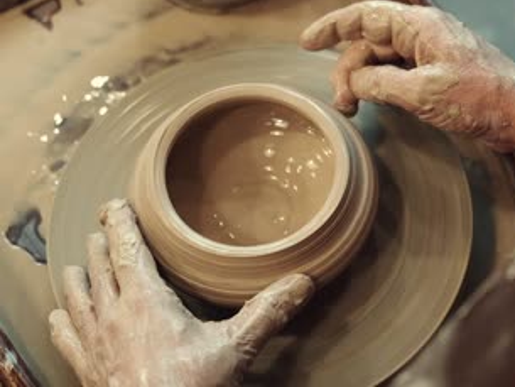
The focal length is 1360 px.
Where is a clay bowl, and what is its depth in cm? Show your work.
Pixel: (252, 191)
Opposite edges: (137, 212), (374, 171)
Size in the image = sqrt((374 - 137)**2 + (212 - 171)**2) = 241 px
Real size ~ 17.5 cm
Depth = focal length * real size / size in the image = 1360 * 17.5 / 241 = 98.8 cm
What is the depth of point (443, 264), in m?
0.988
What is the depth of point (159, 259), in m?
0.959
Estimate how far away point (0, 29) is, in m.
1.098
